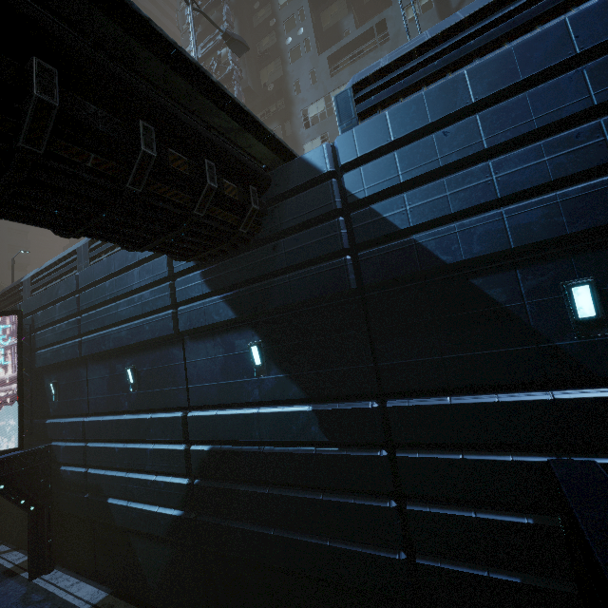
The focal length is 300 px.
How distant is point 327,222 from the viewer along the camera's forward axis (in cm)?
703

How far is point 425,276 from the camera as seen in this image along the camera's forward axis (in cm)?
605

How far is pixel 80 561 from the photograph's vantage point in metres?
11.9

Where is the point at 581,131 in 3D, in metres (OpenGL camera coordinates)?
(4.38, 2.72, -4.80)

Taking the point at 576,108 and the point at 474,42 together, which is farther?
the point at 474,42

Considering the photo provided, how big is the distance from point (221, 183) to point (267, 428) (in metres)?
5.80

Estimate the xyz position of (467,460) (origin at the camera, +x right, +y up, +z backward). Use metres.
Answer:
(2.87, -2.74, -5.33)

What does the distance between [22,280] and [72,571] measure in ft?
47.1

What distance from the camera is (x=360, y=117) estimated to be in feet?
24.1

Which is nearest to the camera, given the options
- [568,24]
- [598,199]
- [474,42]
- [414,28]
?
[598,199]

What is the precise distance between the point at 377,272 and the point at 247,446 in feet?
18.2

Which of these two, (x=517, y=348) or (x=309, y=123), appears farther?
(x=309, y=123)

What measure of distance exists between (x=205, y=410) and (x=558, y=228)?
29.6ft

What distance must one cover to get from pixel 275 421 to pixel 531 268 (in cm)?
617

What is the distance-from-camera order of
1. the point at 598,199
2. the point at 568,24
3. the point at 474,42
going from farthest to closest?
1. the point at 474,42
2. the point at 568,24
3. the point at 598,199

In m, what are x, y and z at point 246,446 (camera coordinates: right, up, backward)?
(-1.49, -3.71, -7.90)

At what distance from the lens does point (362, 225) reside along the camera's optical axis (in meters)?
6.55

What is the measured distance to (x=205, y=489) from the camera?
8.44 metres

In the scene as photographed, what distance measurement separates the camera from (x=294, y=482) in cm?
705

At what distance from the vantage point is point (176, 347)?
31.9 feet

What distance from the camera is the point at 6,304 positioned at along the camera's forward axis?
17.8 meters

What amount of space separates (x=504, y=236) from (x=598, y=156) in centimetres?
164

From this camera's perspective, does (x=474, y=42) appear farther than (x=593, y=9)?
Yes
